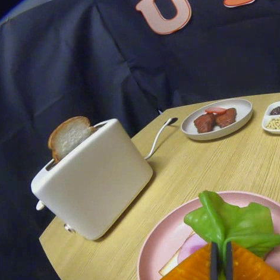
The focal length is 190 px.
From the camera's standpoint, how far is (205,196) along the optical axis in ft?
0.489

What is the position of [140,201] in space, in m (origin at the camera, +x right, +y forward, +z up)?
(-0.003, 0.372, -0.135)

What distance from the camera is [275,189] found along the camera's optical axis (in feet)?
0.676

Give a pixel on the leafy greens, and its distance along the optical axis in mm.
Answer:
[233, 223], 128 mm

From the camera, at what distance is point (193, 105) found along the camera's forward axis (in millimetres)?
771

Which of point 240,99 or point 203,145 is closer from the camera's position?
point 203,145

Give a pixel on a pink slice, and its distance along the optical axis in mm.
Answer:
(192, 245), 167 mm

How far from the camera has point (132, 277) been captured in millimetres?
217

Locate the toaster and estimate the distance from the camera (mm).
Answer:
(95, 178), 334 mm

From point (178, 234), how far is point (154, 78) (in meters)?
1.003

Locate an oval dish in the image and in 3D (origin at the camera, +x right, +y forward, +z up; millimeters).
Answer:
[217,119], at (198, 480, 66)

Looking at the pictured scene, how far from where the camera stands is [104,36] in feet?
3.359

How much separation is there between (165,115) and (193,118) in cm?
28.0

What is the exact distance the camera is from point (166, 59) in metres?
0.917

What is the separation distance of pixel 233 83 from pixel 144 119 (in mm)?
588

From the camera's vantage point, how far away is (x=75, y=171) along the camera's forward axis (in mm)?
314

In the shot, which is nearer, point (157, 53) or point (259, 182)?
point (259, 182)

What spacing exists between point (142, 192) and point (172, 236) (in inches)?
7.29

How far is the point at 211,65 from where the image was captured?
2.416 ft

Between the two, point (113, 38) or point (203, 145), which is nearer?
point (203, 145)

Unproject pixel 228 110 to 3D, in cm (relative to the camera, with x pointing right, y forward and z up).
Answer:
(23.8, 49.7, 9.8)
